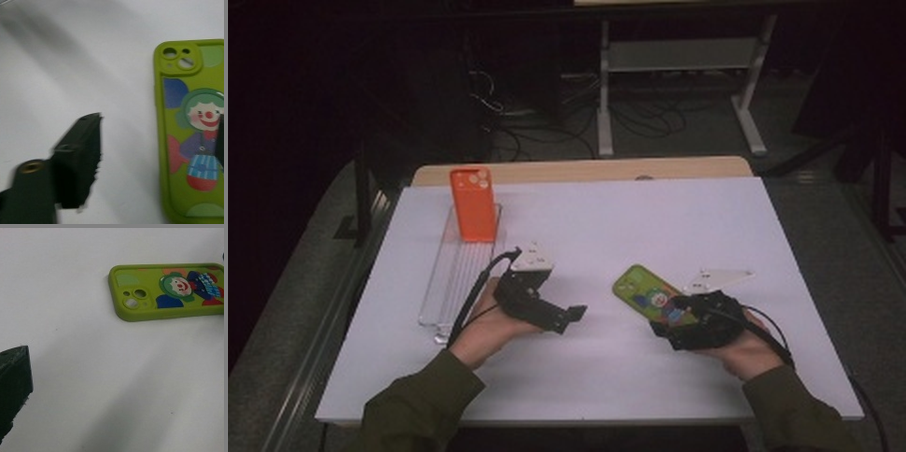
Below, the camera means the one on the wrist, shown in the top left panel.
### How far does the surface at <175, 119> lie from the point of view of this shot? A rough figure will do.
about 15 centimetres

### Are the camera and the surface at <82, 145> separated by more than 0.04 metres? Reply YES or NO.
YES

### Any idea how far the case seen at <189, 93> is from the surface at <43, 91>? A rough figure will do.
about 13 centimetres

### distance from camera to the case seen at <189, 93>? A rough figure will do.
about 15 centimetres

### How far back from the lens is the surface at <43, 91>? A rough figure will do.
about 20 centimetres

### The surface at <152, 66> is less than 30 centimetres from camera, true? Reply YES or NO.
YES

